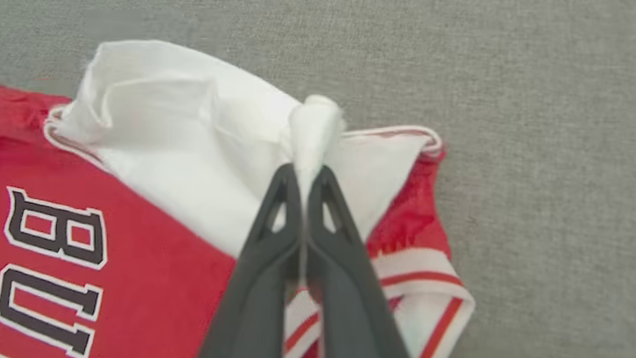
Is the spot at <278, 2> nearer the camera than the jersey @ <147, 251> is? no
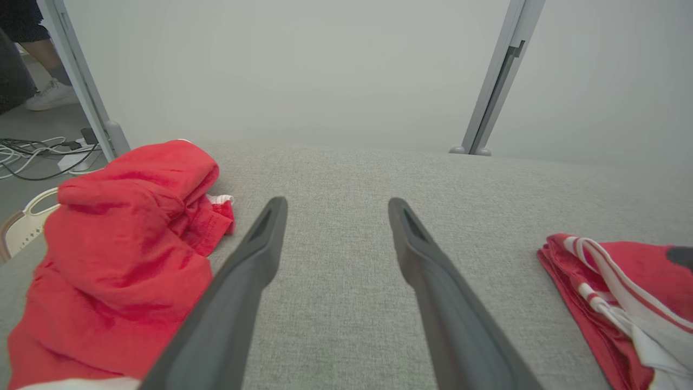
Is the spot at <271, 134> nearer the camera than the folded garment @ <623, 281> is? no
